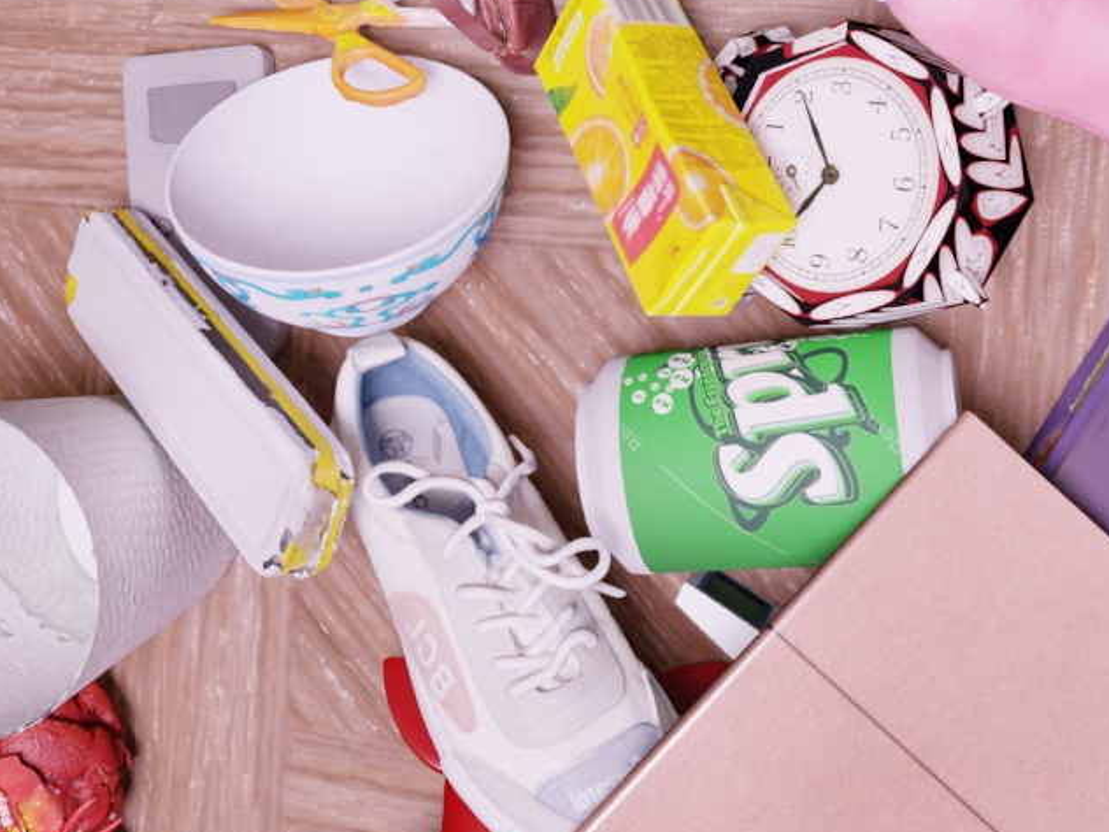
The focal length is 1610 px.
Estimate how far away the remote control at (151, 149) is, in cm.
75.4
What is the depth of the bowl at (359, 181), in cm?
68.6
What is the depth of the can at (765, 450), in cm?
62.7
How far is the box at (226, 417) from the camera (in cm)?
69.1
